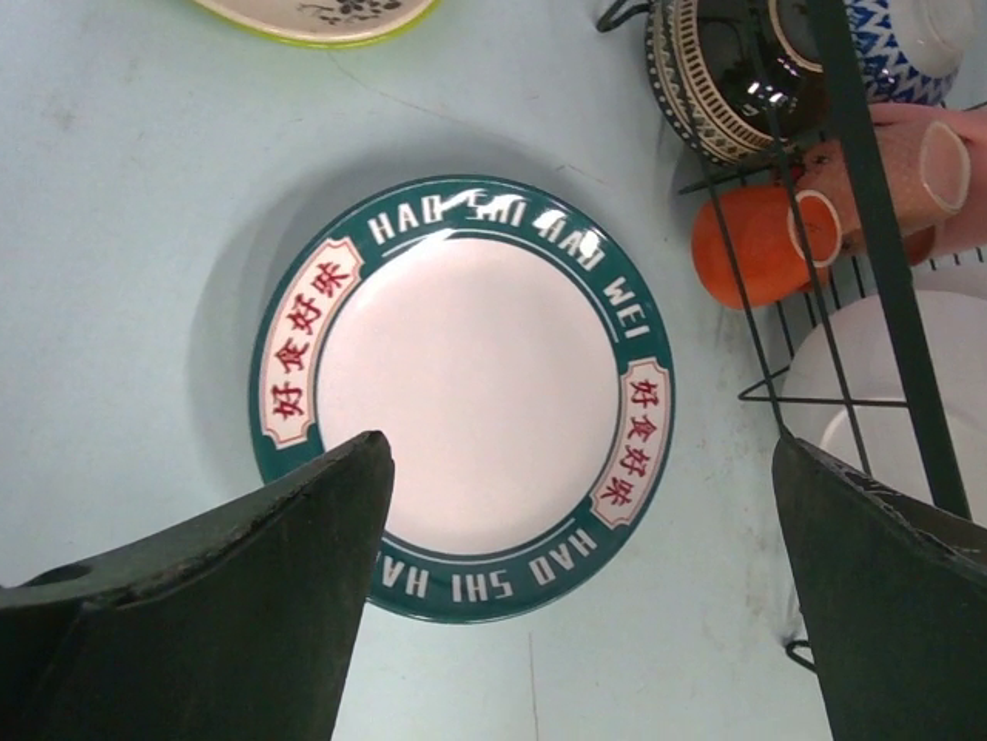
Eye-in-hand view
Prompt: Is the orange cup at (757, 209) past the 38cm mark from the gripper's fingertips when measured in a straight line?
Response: no

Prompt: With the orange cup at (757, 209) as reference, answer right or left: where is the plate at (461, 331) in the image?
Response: left

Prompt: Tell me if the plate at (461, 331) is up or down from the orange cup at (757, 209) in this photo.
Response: down

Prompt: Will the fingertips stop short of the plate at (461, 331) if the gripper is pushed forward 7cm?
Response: yes

